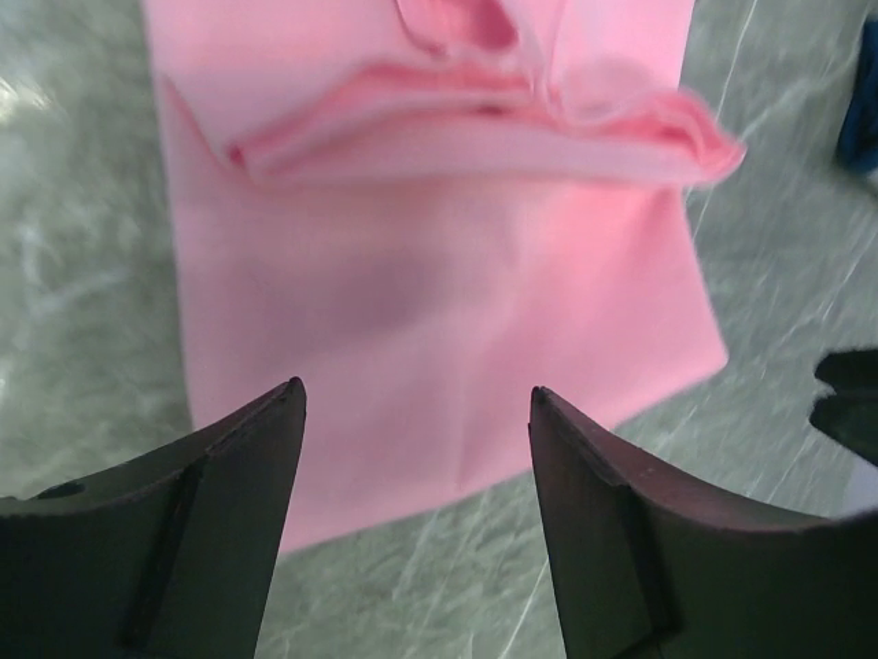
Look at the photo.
Measured from the fingertips, the pink cloth at pixel (428, 209) is 8.7 cm away.
